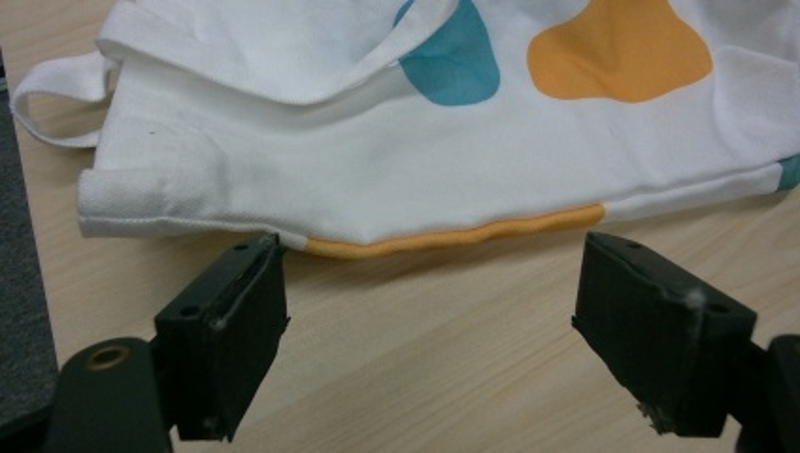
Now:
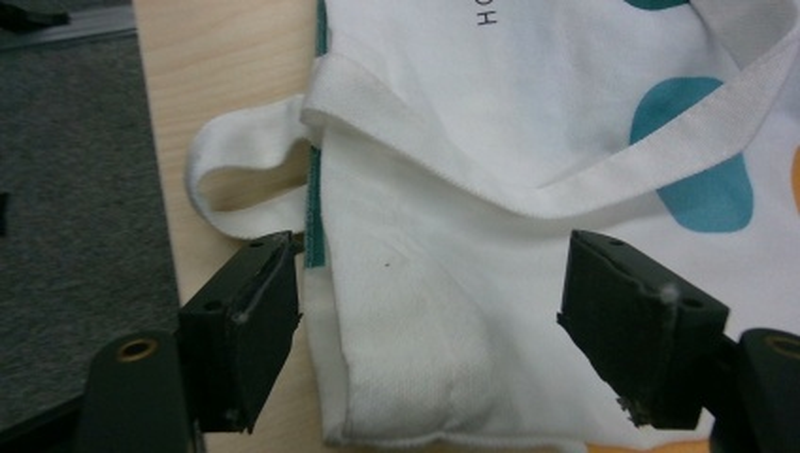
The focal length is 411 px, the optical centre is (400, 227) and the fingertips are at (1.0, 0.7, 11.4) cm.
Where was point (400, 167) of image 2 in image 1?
[192, 82]
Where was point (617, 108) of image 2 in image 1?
[380, 23]
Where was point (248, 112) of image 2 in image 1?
[71, 59]
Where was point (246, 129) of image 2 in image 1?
[69, 70]
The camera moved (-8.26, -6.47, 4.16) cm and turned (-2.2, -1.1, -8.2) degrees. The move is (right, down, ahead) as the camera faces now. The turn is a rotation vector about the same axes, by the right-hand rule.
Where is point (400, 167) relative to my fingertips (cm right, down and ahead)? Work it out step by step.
In image 1: (192, 82)
Lens distortion: small
Corrected for the turn = (192, 82) rotated by (2.2, 1.1, 8.2) degrees = (223, 37)
Parallax in x = 223 − 400 = -177 px
Pixels from centre = 223 − 400 = -177 px
Depth = (focal length × move right − pixels from centre × move ahead) ÷ parallax = (411 × (-8.26) − (-177) × 4.16) ÷ (-177) = (-3394.86 − (-736.32)) ÷ (-177) = -2658.54 ÷ (-177) = 15.0 cm
Right of the camera = (x − centre x) × depth ÷ focal length = (400 − 400) × 15.0 ÷ 411 = 0.0 cm
Down from the camera = (y − centre y) × depth ÷ focal length = (167 − 227) × 15.0 ÷ 411 = -2.2 cm
From the fingertips = (right, down, depth) − fingertips = (0.0, -2.2, 15.0) − (1.0, 0.7, 11.4) = (-1.0, -2.9, 3.6) cm
If I closed now, would that point be between the fingertips? no
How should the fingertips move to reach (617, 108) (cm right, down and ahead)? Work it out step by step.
In image 1: (380, 23)
Lens distortion: small
Corrected for the turn = (380, 23) rotated by (2.2, 1.1, 8.2) degrees = (419, 3)
Parallax in x = 419 − 617 = -198 px
Pixels from centre = 419 − 400 = 19 px
Depth = (focal length × move right − pixels from centre × move ahead) ÷ parallax = (411 × (-8.26) − 19 × 4.16) ÷ (-198) = (-3394.86 − 79.04) ÷ (-198) = -3473.9 ÷ (-198) = 17.5 cm
Right of the camera ≈ 9.4 cm
Down from the camera ≈ -5.1 cm
From the fingertips = (right, down, depth) − fingertips = (9.4, -5.1, 17.5) − (1.0, 0.7, 11.4) = (8.4, -5.8, 6.1) cm
If I closed now, would that point be between the fingertips? no
